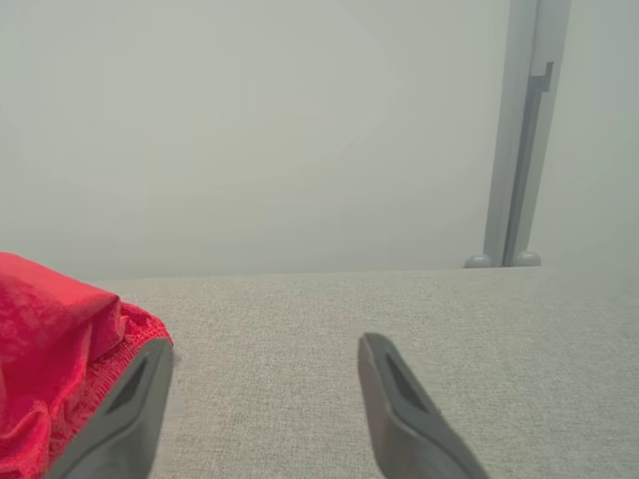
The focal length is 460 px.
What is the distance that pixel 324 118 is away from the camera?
0.674m

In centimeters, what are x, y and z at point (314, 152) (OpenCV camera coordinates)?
(-0.8, -12.7, 69.6)

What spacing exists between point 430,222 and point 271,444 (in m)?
0.536

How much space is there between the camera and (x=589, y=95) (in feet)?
2.162

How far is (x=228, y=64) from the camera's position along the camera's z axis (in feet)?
2.114

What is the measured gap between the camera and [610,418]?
0.910 ft

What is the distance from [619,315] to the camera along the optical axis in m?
0.378

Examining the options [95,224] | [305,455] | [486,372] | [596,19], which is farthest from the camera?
[95,224]

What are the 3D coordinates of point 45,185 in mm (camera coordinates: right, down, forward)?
(-467, -94, 740)

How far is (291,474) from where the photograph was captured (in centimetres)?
24.1

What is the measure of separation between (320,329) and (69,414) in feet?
0.620

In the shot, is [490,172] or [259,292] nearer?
[259,292]

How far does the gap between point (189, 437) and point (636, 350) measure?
306 millimetres

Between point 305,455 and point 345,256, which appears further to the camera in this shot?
point 345,256

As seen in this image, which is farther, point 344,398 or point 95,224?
point 95,224

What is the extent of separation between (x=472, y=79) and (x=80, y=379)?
0.600 m

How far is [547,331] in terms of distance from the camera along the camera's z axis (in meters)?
0.358

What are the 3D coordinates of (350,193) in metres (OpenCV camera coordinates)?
(0.045, -0.070, 0.719)

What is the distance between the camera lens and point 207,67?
2.124 ft

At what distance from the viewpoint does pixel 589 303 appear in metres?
0.393

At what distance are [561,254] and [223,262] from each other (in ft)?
1.759

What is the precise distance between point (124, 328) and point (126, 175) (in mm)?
492

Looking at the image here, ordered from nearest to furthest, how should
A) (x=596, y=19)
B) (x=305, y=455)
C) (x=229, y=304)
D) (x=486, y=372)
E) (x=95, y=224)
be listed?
(x=305, y=455) → (x=486, y=372) → (x=229, y=304) → (x=596, y=19) → (x=95, y=224)
